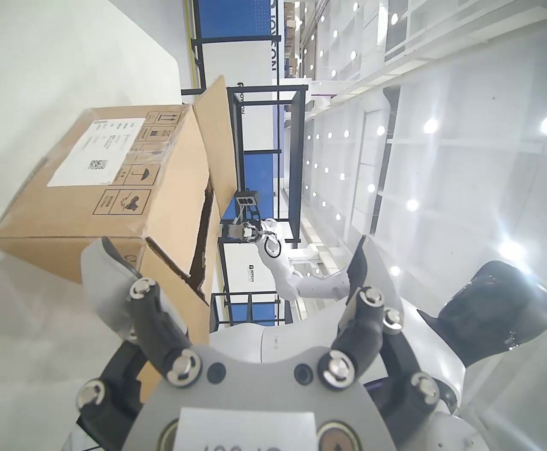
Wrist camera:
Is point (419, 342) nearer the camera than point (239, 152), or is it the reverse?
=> point (419, 342)
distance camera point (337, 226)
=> 6.11 meters
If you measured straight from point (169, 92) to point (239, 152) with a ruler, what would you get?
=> 0.67 meters
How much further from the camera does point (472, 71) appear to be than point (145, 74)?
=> 2.15 meters
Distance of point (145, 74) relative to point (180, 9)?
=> 2.68 meters
